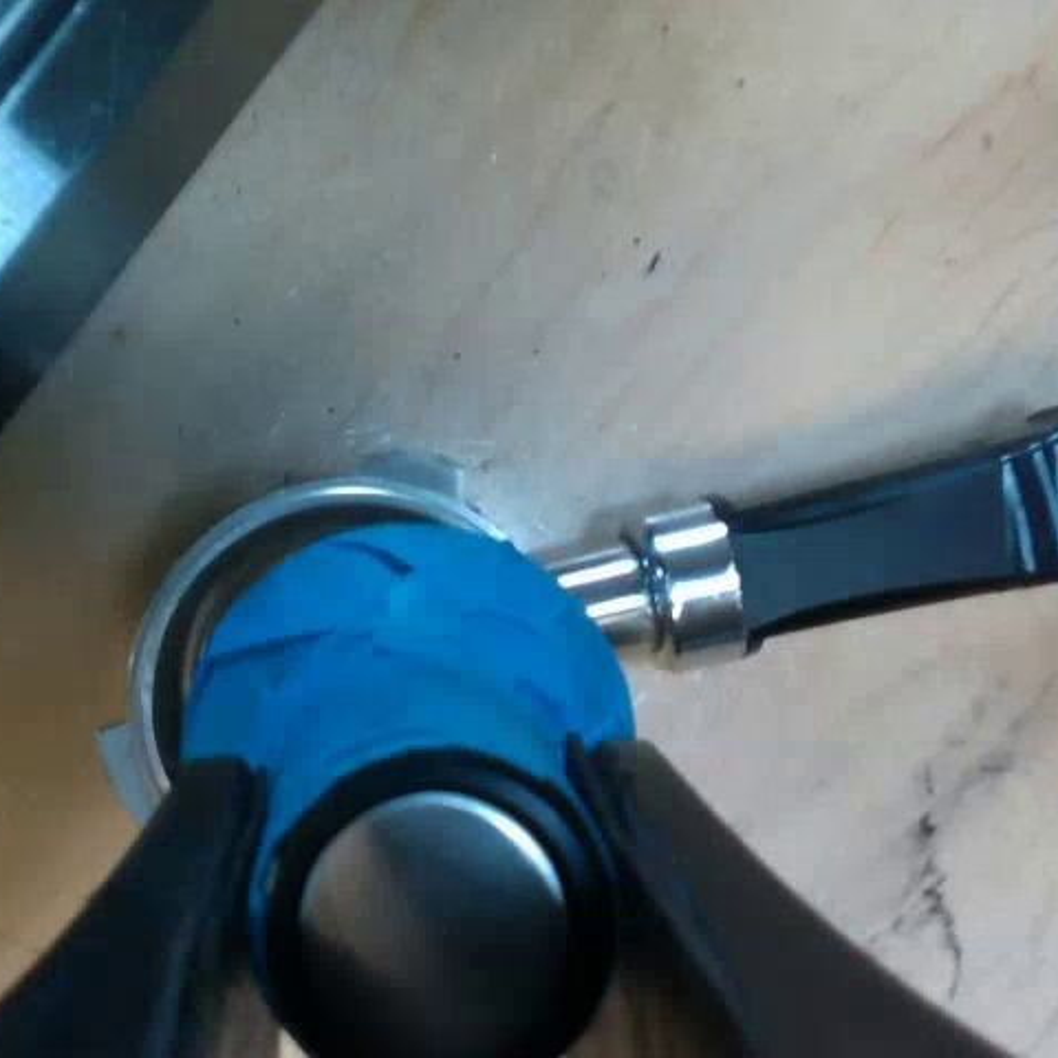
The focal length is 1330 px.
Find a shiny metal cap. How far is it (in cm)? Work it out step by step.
Location: (435, 924)
Opposite edges: (300, 924), (567, 924)
Size in the image = 567 − 300 = 267 px
Physical size ≈ 1.7 cm
Depth = focal length × physical size ÷ size in the image = 1330 × 1.7 ÷ 267 = 8.5 cm
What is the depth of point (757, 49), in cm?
22.5
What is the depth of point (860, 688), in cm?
22.6
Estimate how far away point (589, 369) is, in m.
0.220
